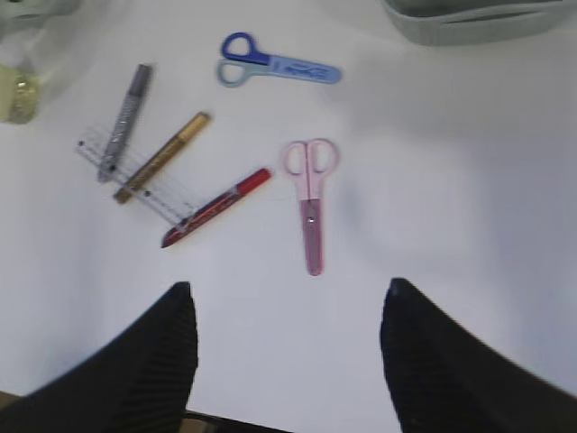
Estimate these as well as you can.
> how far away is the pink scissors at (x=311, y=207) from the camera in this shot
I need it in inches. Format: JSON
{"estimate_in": 15.8}
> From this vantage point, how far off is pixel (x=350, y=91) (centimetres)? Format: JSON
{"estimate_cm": 39.8}
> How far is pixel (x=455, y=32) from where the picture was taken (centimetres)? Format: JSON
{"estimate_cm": 32.3}
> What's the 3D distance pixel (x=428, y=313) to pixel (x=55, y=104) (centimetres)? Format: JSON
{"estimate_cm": 52.5}
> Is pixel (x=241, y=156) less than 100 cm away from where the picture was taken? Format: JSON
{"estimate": true}
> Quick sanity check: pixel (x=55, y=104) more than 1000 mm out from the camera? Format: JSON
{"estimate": false}
